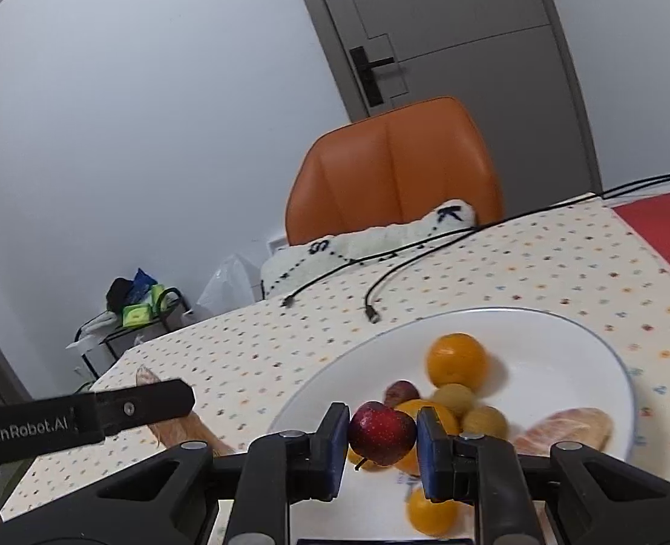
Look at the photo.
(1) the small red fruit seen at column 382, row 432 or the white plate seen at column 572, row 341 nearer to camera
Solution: The small red fruit
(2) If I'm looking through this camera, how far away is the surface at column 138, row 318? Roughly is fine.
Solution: 1.9 meters
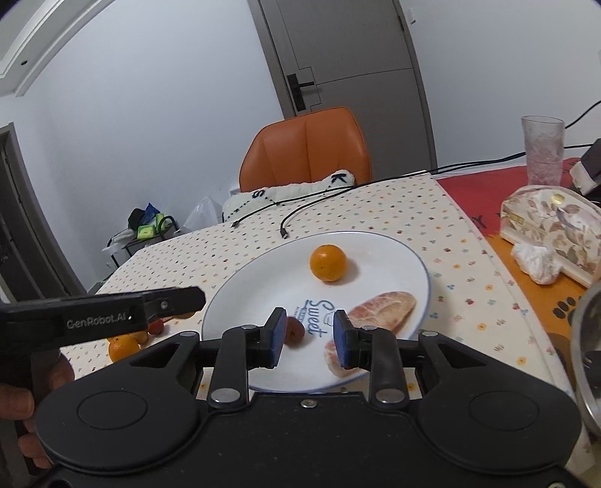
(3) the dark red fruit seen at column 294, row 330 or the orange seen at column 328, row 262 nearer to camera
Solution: The dark red fruit
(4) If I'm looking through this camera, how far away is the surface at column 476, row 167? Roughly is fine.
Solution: 0.5 meters
